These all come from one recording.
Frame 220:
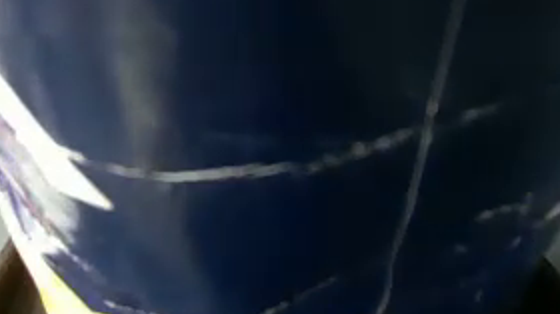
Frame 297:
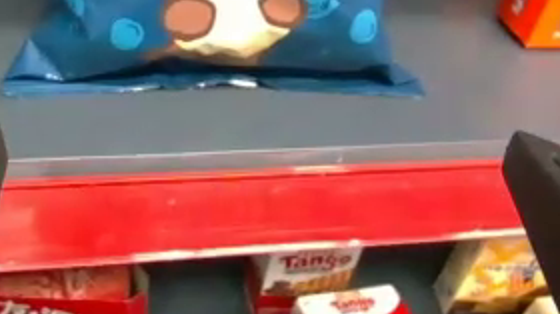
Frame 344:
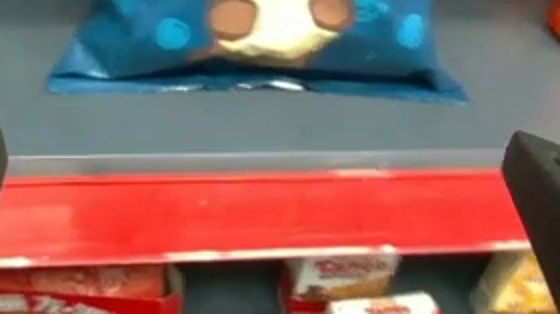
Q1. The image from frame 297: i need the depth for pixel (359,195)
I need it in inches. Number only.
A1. 12.0

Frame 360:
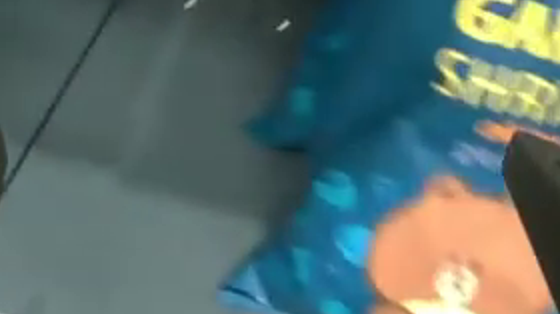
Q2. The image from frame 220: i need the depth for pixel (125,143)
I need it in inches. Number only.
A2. 1.9

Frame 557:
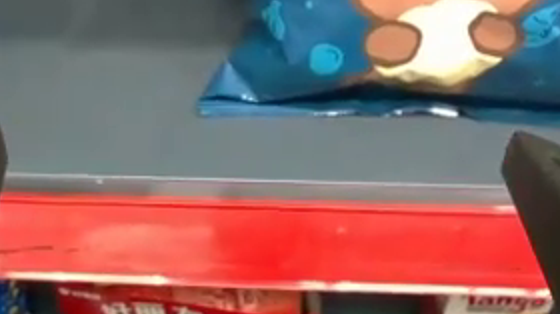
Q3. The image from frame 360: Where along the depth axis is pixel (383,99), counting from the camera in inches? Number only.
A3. 12.8

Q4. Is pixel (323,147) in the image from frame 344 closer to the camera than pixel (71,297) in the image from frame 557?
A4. Yep.

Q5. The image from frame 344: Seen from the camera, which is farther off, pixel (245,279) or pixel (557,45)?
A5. pixel (245,279)

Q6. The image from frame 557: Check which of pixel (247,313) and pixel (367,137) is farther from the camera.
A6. pixel (247,313)

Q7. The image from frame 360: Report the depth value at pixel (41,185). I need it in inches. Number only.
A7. 15.4

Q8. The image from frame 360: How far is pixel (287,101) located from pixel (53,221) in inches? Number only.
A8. 6.6

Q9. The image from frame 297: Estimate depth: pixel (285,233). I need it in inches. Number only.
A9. 11.8

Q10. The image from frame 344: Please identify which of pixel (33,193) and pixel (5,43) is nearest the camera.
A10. pixel (33,193)

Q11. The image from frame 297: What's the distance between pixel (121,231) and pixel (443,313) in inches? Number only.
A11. 22.4

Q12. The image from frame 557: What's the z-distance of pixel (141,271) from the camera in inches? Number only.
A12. 11.1

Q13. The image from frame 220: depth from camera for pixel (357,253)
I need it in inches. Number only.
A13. 2.3

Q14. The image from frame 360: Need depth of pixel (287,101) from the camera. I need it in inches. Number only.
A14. 16.9

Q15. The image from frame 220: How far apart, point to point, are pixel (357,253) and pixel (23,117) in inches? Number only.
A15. 1.2

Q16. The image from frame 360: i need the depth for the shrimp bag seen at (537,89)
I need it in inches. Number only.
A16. 12.5

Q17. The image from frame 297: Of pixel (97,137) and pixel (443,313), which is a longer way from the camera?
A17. pixel (443,313)

